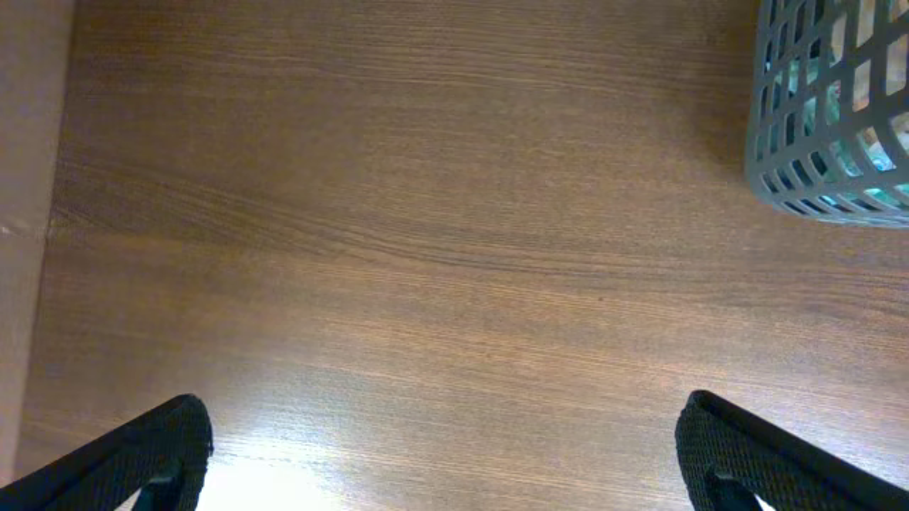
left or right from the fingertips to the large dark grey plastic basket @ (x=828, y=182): right
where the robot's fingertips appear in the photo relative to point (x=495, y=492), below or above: above
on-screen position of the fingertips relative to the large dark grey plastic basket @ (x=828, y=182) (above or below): below
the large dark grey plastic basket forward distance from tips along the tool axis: 18.3 cm
